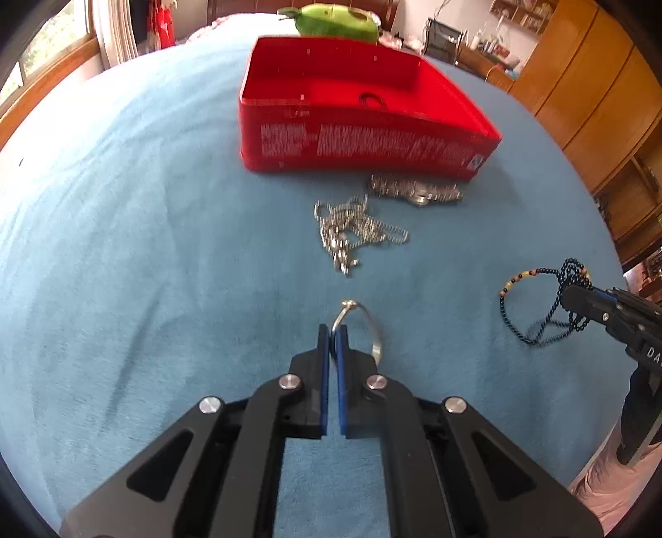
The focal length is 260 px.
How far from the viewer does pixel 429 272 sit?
18.6cm

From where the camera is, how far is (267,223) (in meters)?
0.177

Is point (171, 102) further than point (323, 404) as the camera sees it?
Yes

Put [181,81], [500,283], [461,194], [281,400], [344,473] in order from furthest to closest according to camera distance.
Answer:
1. [181,81]
2. [461,194]
3. [500,283]
4. [344,473]
5. [281,400]

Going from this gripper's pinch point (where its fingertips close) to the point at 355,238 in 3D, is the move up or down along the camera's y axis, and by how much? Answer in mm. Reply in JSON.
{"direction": "up", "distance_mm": 60}

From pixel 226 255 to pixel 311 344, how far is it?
81mm

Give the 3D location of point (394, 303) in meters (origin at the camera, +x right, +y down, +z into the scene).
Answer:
(0.043, 0.021, 0.170)

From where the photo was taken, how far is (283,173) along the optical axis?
0.658 feet

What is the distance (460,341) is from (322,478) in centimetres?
13.5

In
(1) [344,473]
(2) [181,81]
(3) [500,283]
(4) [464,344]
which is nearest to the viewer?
(1) [344,473]

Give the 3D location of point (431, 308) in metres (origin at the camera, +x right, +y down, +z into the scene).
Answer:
(0.072, 0.026, 0.174)

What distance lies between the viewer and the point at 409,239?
0.195 m

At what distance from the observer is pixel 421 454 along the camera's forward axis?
47 mm

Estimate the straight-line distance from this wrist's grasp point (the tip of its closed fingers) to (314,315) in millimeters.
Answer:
30

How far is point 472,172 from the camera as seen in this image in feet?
0.761

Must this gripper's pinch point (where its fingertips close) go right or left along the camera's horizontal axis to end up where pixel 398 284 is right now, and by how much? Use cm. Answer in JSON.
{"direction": "right", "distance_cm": 4.7}

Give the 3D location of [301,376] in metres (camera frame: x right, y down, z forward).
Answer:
(-0.011, 0.037, 0.086)

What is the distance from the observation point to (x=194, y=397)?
12.3cm

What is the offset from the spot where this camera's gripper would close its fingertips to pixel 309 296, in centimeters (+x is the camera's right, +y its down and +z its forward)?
(-1.4, -1.9, 3.1)

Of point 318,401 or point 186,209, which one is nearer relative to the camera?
point 318,401

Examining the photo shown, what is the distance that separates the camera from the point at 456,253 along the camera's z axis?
19.9 cm

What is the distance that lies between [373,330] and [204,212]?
0.149 metres

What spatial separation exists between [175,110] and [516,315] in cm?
43.7

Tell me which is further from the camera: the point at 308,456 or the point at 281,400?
the point at 308,456

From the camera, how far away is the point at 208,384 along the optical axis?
0.128m

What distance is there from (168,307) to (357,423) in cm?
13.7

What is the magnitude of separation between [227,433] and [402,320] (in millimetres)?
133
